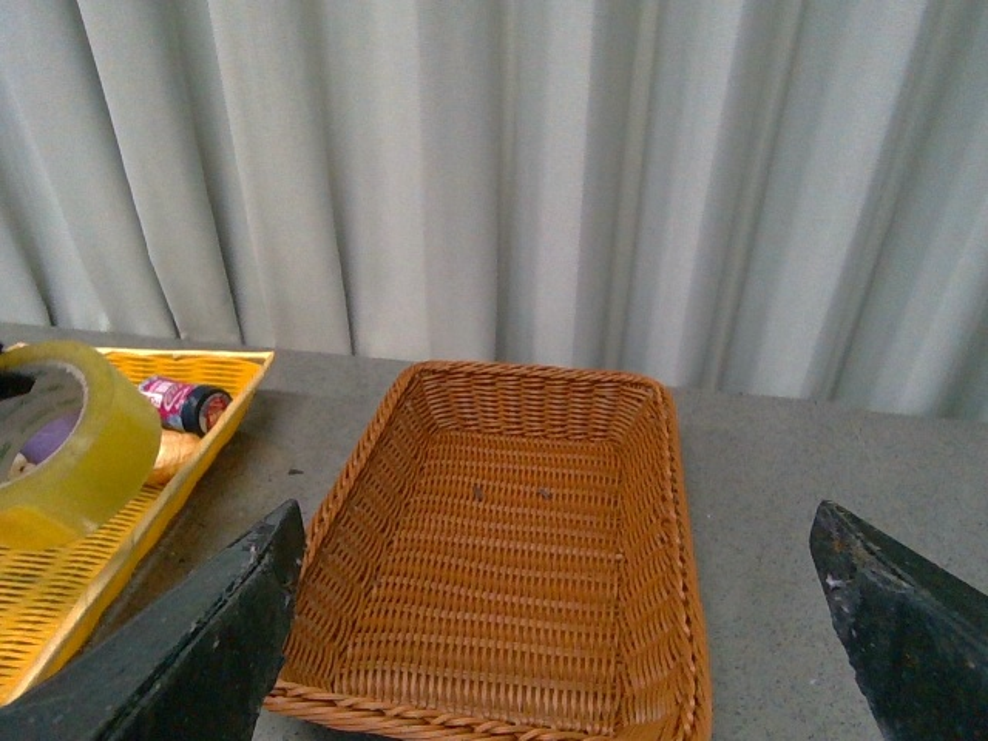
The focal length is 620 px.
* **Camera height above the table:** 0.343 m
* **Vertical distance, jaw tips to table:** 0.273 m
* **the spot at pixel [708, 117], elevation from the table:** 0.274 m
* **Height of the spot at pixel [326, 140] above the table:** 0.245 m
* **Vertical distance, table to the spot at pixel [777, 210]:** 0.187 m
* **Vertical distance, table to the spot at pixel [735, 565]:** 0.000 m
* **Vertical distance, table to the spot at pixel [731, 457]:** 0.000 m
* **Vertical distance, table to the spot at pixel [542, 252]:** 0.140 m
